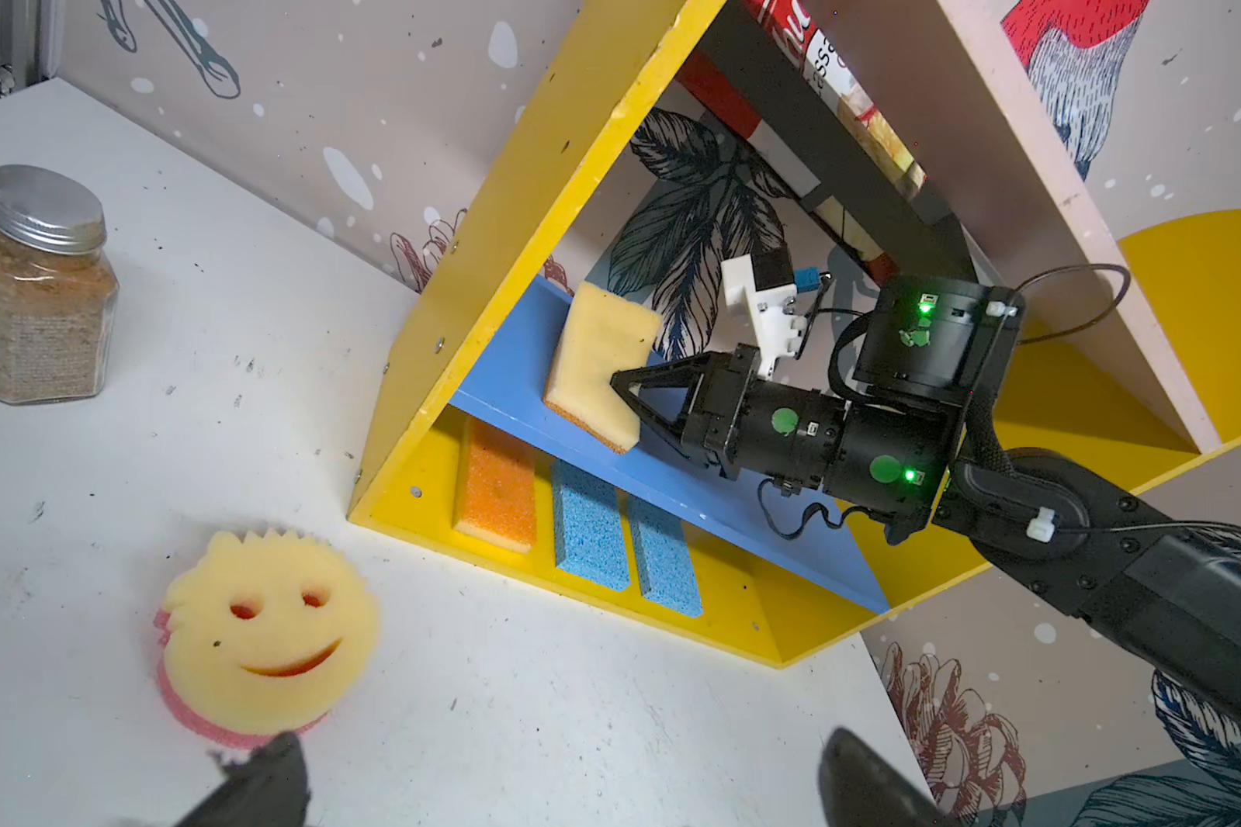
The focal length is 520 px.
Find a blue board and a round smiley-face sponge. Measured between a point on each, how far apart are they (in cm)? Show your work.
Blue board: pixel (498, 396), depth ≈ 32.8 cm
Round smiley-face sponge: pixel (265, 618), depth ≈ 27.4 cm
Difference in the image plane ≈ 16.3 cm
Depth difference = 32.8 - 27.4 = 5.4 cm
Distance = √(difference in the image plane² + depth difference²) = √(16.3² + 5.4²) = 17.2 cm
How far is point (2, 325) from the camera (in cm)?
25.8
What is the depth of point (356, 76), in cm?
50.9
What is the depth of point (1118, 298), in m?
0.290
